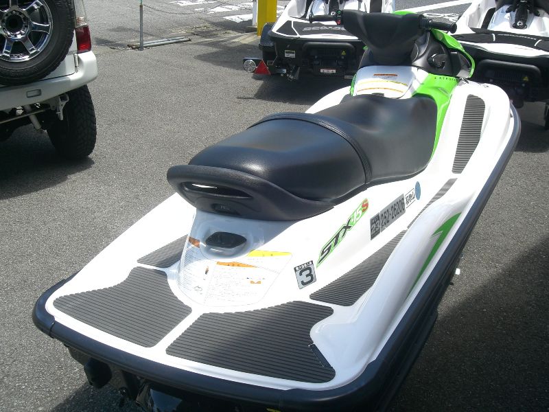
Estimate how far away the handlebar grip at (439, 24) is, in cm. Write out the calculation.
Edge pixels: (423, 22), (456, 28)
Physical size: about 14.2 cm
Size in pixels = sqrt((456 - 423)^2 + (28 - 22)^2) = 34 px
Focal length: about 600 px
Depth = focal length * physical size / size in pixels = 600 * 14.2 / 34 = 250.6 cm
